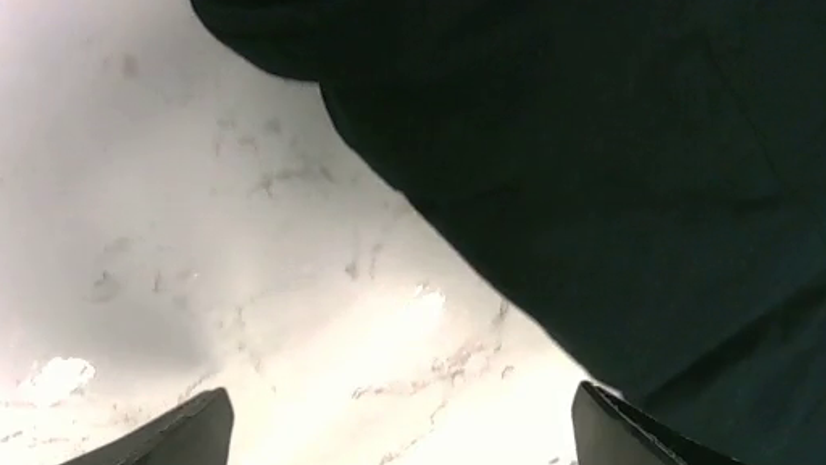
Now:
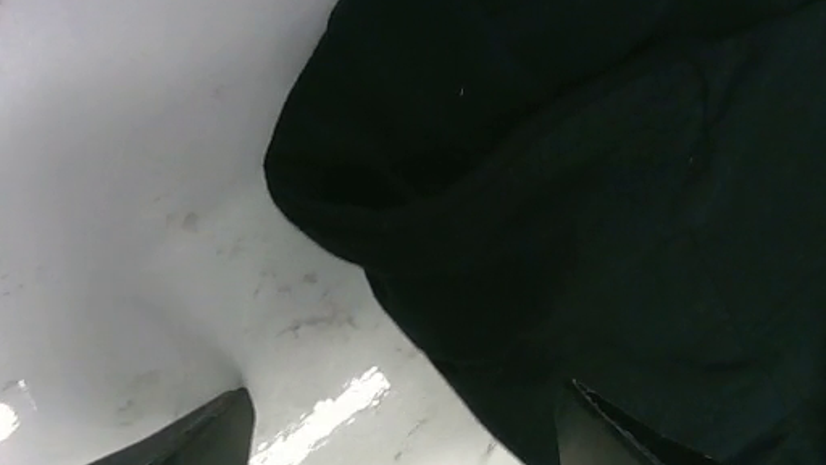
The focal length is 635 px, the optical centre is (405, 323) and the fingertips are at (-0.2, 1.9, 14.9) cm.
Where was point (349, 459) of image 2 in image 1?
[349, 327]
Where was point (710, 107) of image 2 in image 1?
out of view
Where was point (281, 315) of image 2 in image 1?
[249, 171]
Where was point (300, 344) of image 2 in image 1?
[276, 204]
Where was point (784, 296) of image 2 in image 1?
out of view
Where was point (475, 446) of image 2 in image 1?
[486, 307]
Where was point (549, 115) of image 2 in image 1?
out of view
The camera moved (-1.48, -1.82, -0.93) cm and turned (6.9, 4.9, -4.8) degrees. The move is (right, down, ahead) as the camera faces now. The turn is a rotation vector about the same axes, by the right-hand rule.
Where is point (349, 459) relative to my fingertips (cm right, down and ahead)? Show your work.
In image 1: (349, 327)
Lens distortion: small
With the camera's turn undone = (349, 327) rotated by (-6.9, -4.9, 4.8) degrees = (290, 397)
Shift in y = 397 − 459 = -62 px
Pixels from centre = 397 − 323 = 74 px
Depth = (focal length × move down − pixels from centre × move ahead) / shift = (635 × (-1.82) − 74 × (-0.93)) / (-62) = (-1155.7 − (-68.82)) / (-62) = -1086.88 / (-62) = 17.5 cm
Right of the camera = (x − centre x) × depth / focal length = (349 − 405) × 17.5 / 635 = -1.5 cm
Down from the camera = (y − centre y) × depth / focal length = (459 − 323) × 17.5 / 635 = 3.7 cm
Offset = (right, down, depth) − fingertips = (-1.5, 3.7, 17.5) − (-0.2, 1.9, 14.9) = (-1.3, 1.8, 2.6) cm
Between the fingers? no
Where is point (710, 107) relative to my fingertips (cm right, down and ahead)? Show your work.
In image 1: out of view, so can't triangulate
Depth ≈ 16.4 cm
Right of the camera ≈ 8.0 cm
Down from the camera ≈ -5.7 cm
Offset = (right, down, depth) − fingertips = (8.0, -5.7, 16.4) − (-0.2, 1.9, 14.9) = (8.2, -7.6, 1.5) cm
Between the fingers? no
